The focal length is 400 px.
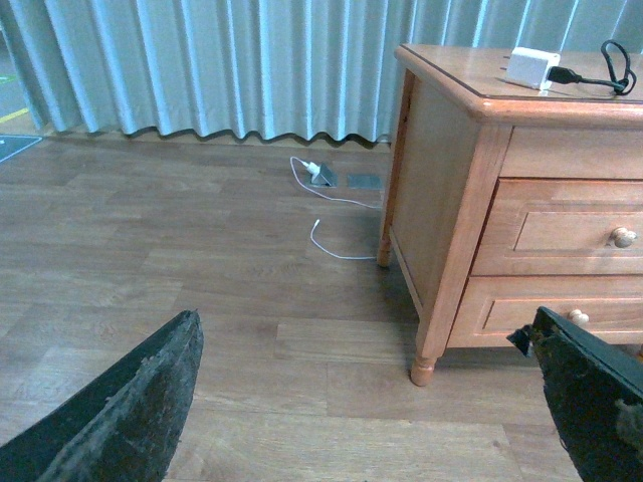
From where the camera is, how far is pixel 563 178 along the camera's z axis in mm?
485

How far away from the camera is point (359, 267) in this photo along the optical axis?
1.024 meters

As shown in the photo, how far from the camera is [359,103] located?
5.467ft

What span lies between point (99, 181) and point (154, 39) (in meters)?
0.586

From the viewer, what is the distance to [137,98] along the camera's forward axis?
164.4 cm

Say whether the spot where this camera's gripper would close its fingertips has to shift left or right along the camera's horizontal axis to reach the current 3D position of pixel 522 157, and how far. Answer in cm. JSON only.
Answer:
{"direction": "right", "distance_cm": 22.4}

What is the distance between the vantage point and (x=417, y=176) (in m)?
0.701

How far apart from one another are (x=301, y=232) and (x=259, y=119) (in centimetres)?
75.1

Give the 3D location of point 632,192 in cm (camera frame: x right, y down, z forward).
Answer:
(39.3, -6.9, 50.1)

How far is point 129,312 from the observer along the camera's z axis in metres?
0.861

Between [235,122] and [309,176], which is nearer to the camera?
[309,176]

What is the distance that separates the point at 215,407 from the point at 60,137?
1.647 meters

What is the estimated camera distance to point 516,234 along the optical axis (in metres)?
0.529

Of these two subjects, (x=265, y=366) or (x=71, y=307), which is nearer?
(x=265, y=366)

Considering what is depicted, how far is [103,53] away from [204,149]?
496mm

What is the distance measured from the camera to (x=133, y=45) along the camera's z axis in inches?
59.77

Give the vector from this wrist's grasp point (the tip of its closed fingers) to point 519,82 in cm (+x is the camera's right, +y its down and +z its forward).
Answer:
(22.2, -21.0, 36.2)

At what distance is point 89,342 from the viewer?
0.789m

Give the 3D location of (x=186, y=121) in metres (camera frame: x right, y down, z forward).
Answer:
(-0.572, -0.534, 1.696)

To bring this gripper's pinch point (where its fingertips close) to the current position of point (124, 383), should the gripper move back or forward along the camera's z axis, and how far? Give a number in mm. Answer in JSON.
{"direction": "back", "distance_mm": 31}

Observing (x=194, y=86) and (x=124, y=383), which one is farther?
(x=194, y=86)

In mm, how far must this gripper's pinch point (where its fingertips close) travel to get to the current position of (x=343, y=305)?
810

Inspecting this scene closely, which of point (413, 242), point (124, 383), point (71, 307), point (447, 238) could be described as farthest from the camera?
point (71, 307)

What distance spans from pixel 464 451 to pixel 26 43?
192.6 centimetres

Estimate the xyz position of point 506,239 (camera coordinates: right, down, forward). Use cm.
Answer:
(24.7, -1.0, 53.2)

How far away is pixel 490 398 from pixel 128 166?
4.684ft

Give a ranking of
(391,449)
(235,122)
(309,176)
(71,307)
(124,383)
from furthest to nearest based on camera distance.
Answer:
(235,122), (309,176), (71,307), (391,449), (124,383)
